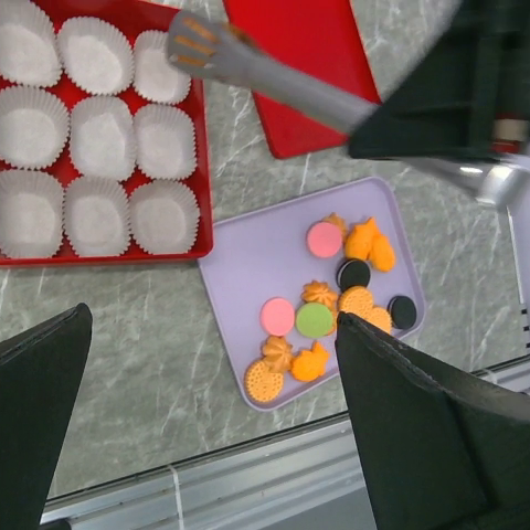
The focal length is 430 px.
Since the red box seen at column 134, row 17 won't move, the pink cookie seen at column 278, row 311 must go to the left in the image to meet it.
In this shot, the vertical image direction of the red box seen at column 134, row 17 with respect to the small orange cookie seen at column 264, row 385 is up.
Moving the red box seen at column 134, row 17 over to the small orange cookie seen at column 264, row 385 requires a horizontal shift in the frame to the right.
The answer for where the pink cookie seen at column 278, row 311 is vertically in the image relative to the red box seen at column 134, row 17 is down.
